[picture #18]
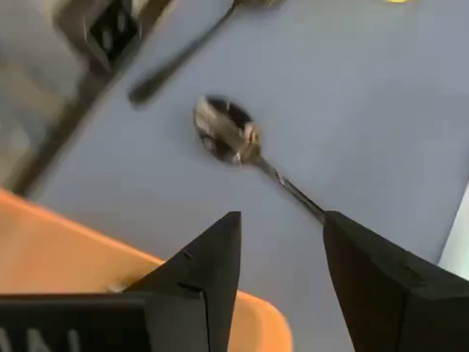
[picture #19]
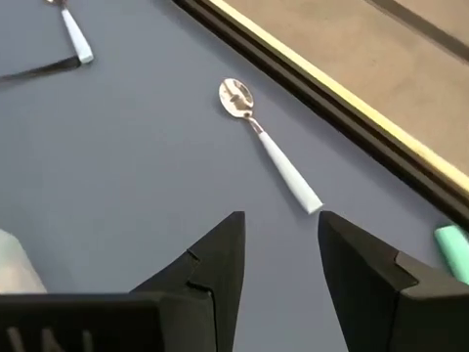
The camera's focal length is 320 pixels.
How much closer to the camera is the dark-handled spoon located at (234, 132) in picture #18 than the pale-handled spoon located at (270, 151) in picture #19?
66 millimetres
